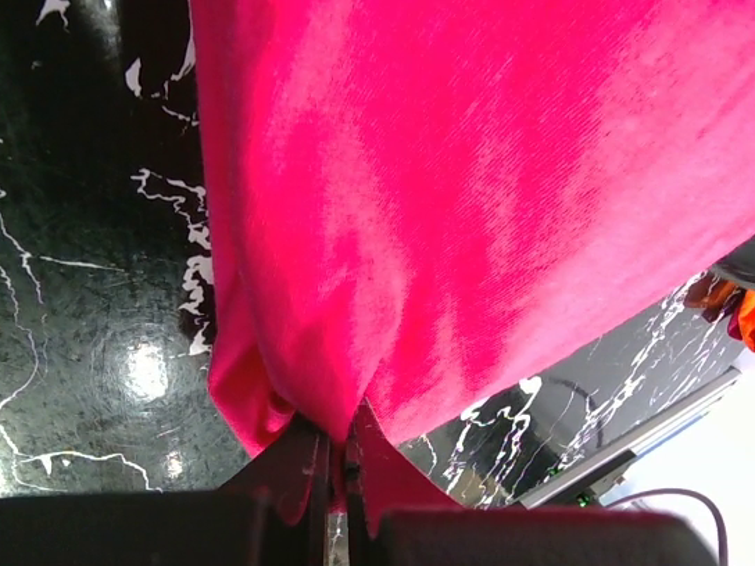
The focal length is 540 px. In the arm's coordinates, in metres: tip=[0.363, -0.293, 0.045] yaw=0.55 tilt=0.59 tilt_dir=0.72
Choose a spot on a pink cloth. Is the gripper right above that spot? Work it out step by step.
Pink cloth: at (458, 185)
Spot straight below the gripper: (285, 338)
Gap right in the image ≈ 0.032 m
Gap up in the image ≈ 0.058 m
Image right, in the arm's axes = (cos(yaw), sin(yaw)) = (cos(0.55), sin(0.55)) = (0.853, 0.523)
Image up, in the arm's axes = (-sin(yaw), cos(yaw)) = (-0.523, 0.853)
Move = gap right · image right + gap up · image up = 0.032 · (0.853, 0.523) + 0.058 · (-0.523, 0.853) = (-0.003, 0.066) m
Target = tip + move = (0.363, -0.293) + (-0.003, 0.066) = (0.360, -0.227) m
Distance to move = √((-0.003)² + 0.066²) = 0.066 m
Lined up (within 0.02 m)? 0.066 ≥ 0.02, so no
